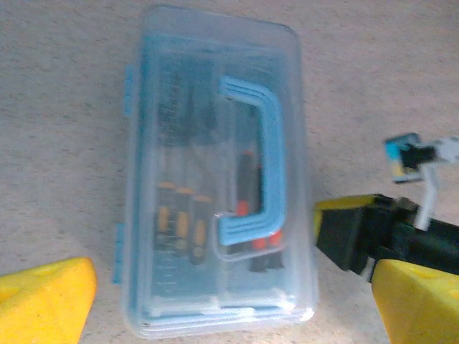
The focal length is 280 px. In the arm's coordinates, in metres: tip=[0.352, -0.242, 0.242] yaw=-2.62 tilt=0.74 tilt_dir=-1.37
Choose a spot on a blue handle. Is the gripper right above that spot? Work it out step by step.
Blue handle: at (263, 223)
Spot straight below the gripper: (177, 246)
Gap right in the image ≈ 0.055 m
Gap up in the image ≈ 0.022 m
Image right, in the arm's axes = (cos(yaw), sin(yaw)) = (cos(-2.62), sin(-2.62)) = (-0.867, -0.498)
Image up, in the arm's axes = (-sin(yaw), cos(yaw)) = (0.498, -0.867)
Move = gap right × image right + gap up × image up = 0.055 × (-0.867, -0.498) + 0.022 × (0.498, -0.867) = (-0.037, -0.046) m
Goal = tip + move = (0.352, -0.242) + (-0.037, -0.046) = (0.315, -0.288) m
Distance to move = √((-0.037)² + (-0.046)²) = 0.059 m
Lined up (within 0.02 m)? 0.059 ≥ 0.02, so no
